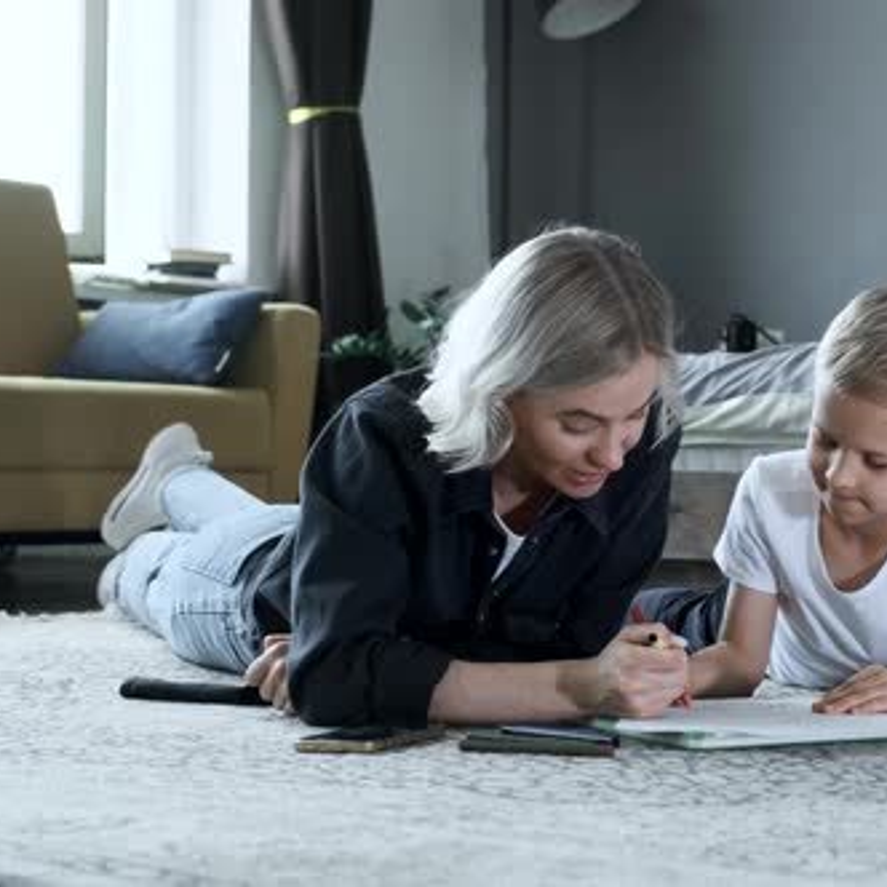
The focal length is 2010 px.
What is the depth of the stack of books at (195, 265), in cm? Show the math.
Endpoints: (151, 262), (223, 267)
Physical size ≈ 17.6 cm
Size in the image = √((223 − 151)² + (267 − 262)²) = 72 px
Distance = focal length × physical size / size in the image = 2010 × 17.6 / 72 = 491.3 cm
